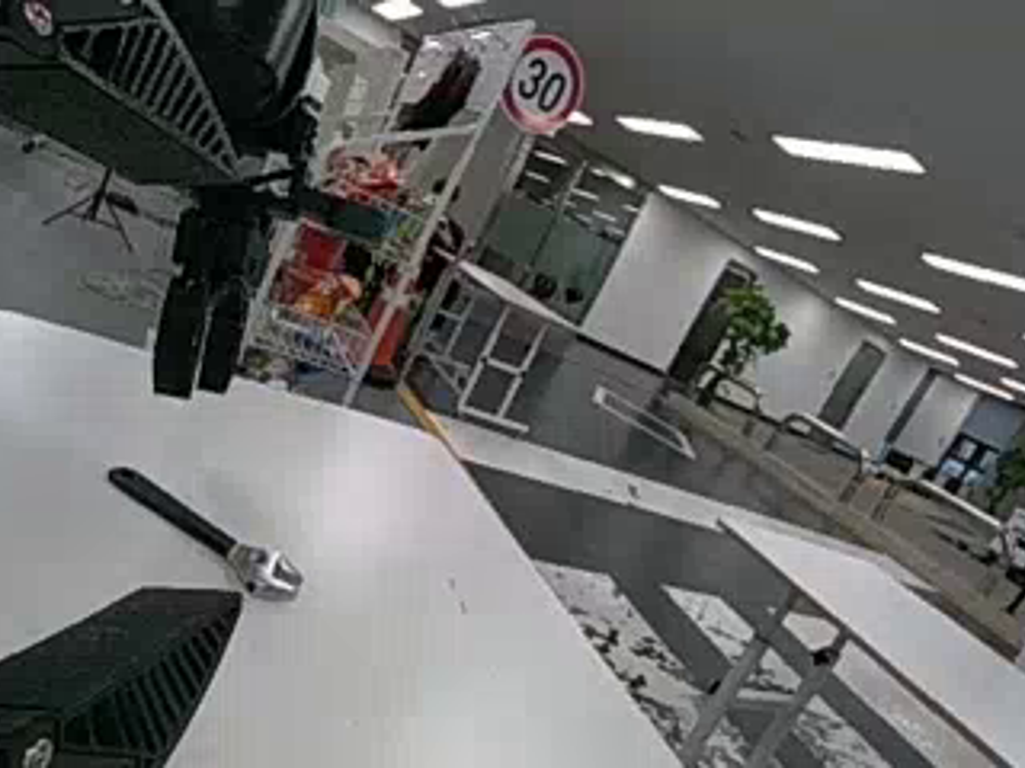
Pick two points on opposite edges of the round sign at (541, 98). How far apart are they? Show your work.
Real size: about 43.0 cm
Edges: (527, 131), (565, 46)
Size in pixels = sqrt((565 - 527)^2 + (131 - 46)^2) = 93 px
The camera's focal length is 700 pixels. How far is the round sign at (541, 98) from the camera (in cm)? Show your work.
Depth = focal length * real size / size in pixels = 700 * 43.0 / 93 = 323.7 cm
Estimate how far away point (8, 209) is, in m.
3.671
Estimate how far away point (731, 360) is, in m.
6.361
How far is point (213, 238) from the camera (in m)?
0.543
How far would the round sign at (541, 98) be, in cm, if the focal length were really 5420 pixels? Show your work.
Depth = focal length * real size / size in pixels = 5420 * 43.0 / 93 = 2506.0 cm
